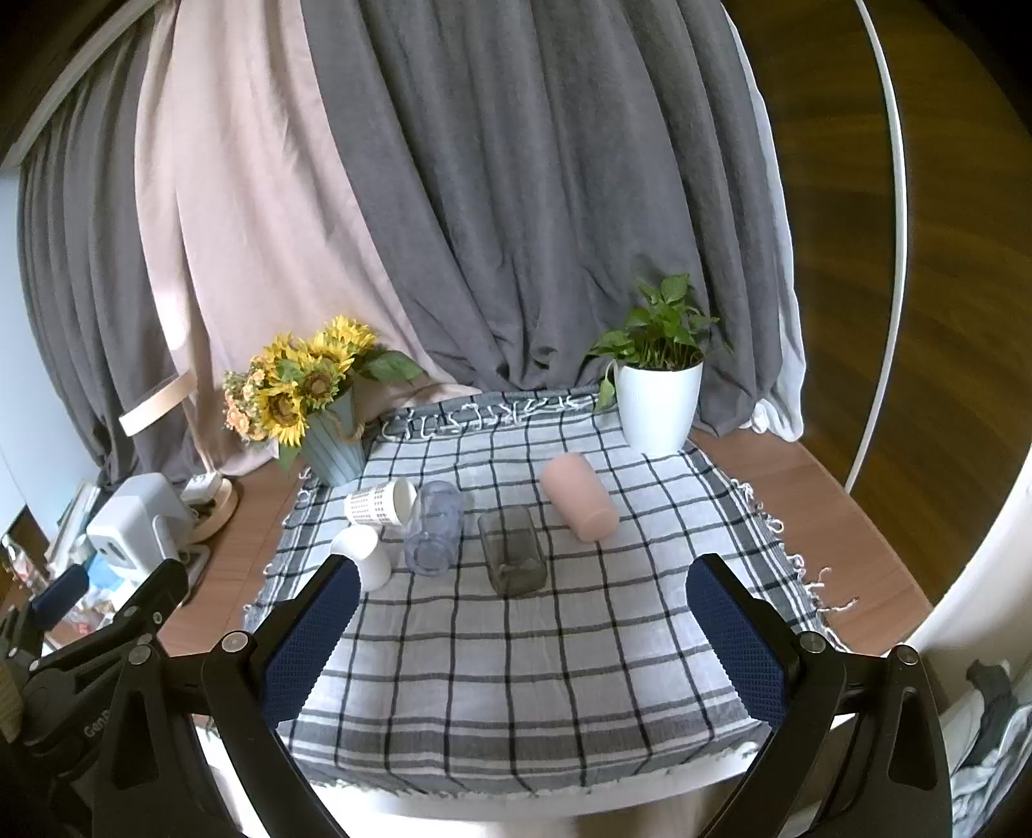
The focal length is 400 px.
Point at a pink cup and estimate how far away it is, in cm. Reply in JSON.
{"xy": [571, 484], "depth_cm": 49.2}
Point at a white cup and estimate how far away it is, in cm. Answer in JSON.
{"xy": [356, 542], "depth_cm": 44.7}
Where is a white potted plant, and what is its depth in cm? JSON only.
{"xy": [657, 356], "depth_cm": 54.9}
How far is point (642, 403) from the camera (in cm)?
55.7
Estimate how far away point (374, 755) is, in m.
0.27
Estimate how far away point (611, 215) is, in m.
0.55
